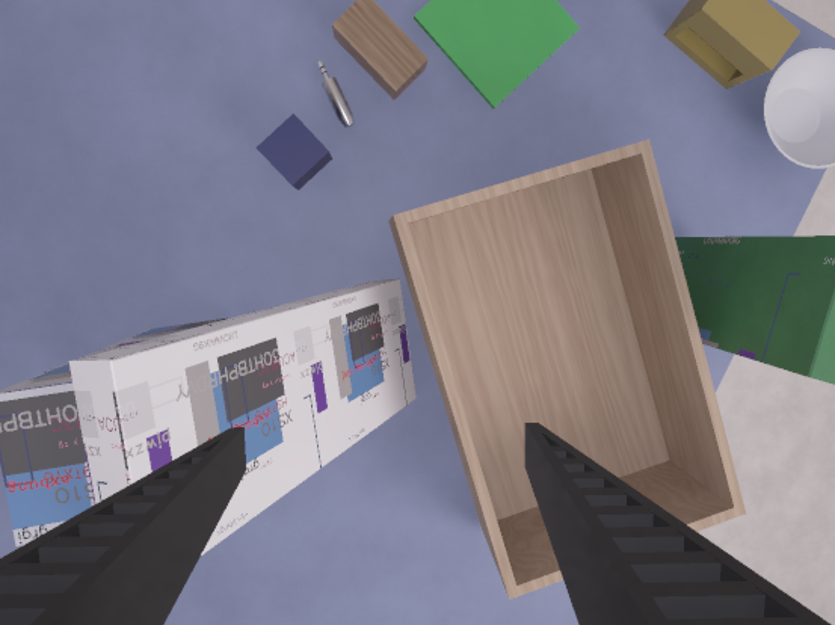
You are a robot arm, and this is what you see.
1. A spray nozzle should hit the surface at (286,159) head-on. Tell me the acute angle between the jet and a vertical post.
0 deg
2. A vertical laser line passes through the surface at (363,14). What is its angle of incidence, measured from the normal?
0 deg
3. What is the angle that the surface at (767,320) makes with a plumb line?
0 deg
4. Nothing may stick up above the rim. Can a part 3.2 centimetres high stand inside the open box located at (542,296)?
yes
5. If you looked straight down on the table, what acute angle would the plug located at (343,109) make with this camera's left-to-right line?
64 deg
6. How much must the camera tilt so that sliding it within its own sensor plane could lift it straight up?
81 deg
